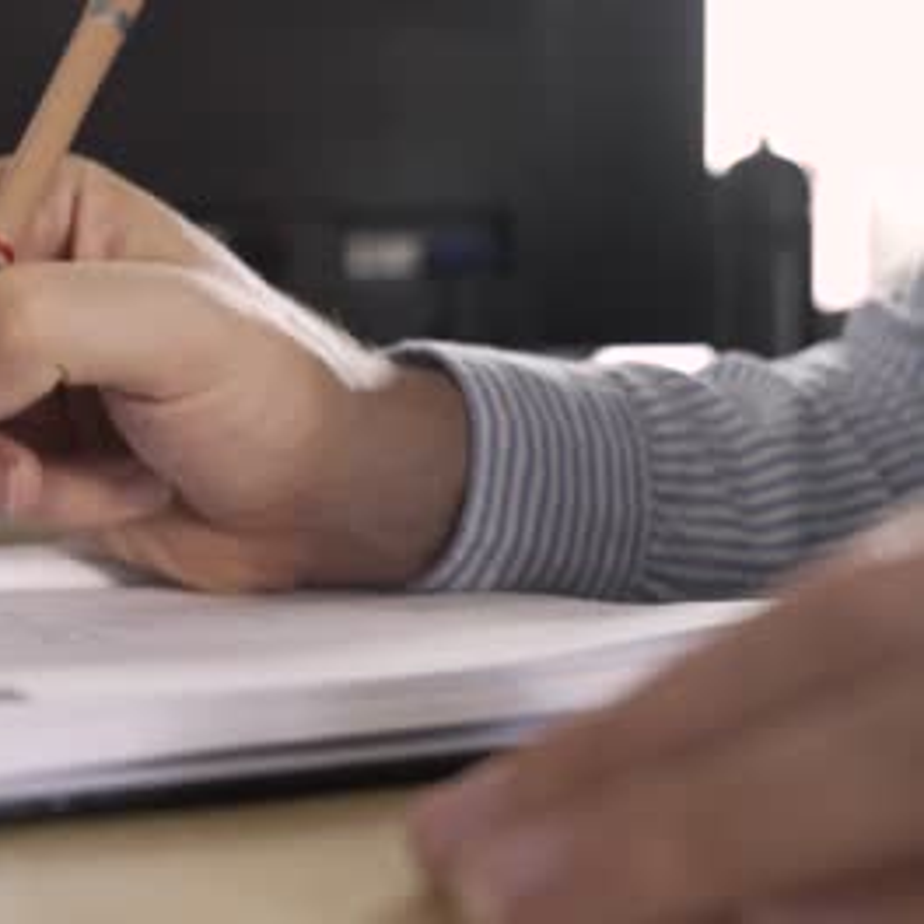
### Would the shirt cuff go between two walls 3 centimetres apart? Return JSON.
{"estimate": false}

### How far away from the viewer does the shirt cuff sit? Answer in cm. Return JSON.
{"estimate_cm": 69}

